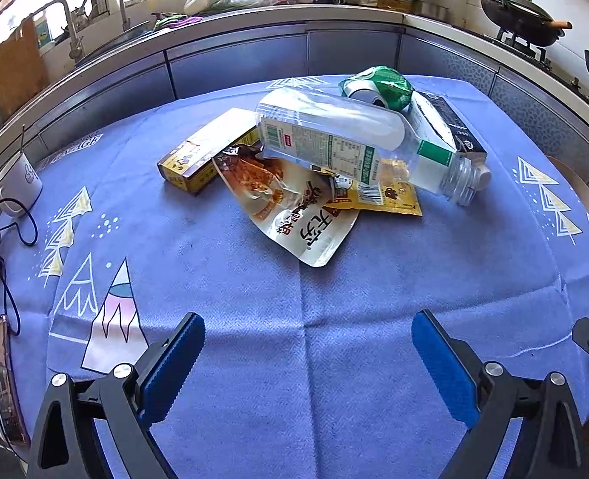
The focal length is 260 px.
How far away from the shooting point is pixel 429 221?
8.16 inches

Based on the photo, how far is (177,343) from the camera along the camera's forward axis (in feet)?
0.282

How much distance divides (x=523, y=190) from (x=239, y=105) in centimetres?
40.4

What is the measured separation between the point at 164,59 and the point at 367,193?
23.45 inches

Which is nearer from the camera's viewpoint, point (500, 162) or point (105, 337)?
point (105, 337)

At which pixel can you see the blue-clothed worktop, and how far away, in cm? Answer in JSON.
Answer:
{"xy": [306, 348], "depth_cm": 15.8}

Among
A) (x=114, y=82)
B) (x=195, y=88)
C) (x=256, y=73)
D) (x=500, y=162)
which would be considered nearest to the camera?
(x=500, y=162)

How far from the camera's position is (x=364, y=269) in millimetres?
188

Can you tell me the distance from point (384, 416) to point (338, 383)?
3.9cm

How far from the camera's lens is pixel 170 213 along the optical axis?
230 mm

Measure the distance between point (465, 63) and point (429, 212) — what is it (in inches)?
27.89

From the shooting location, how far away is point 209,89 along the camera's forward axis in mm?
581

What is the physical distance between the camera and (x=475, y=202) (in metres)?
0.217

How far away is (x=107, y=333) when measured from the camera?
167mm

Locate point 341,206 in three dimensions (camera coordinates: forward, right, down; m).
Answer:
(0.212, 0.038, -0.027)

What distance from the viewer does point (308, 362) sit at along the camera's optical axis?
154 mm

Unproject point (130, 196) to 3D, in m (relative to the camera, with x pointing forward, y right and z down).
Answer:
(0.251, -0.186, -0.048)

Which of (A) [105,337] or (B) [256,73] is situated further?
(B) [256,73]
